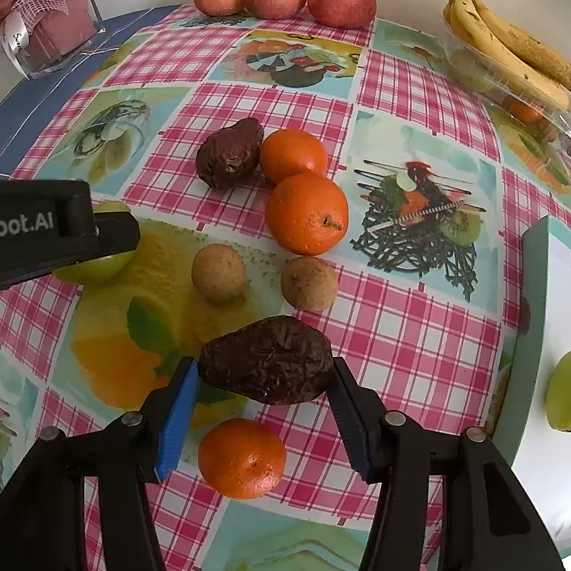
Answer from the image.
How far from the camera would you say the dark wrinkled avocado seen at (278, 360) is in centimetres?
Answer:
Depth: 9.7 cm.
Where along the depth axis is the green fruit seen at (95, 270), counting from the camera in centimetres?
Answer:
The green fruit seen at (95, 270) sits about 12.6 cm away.
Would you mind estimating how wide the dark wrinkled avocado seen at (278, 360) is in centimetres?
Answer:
It measures about 3.2 cm.
